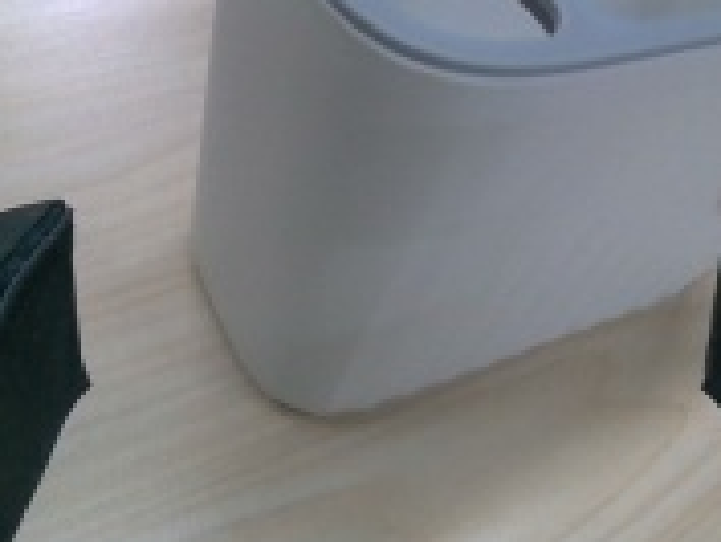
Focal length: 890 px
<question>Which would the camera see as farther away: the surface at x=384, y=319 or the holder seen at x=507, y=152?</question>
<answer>the surface at x=384, y=319</answer>
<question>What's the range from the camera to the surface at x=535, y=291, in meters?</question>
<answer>Its depth is about 0.195 m.</answer>
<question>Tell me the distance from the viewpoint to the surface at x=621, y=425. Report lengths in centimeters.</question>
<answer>22.9 cm, roughly.</answer>
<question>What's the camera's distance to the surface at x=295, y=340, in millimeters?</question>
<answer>184 mm.</answer>
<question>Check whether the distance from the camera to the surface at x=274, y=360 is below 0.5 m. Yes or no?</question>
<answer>yes</answer>
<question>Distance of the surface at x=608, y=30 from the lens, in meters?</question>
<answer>0.130 m.</answer>
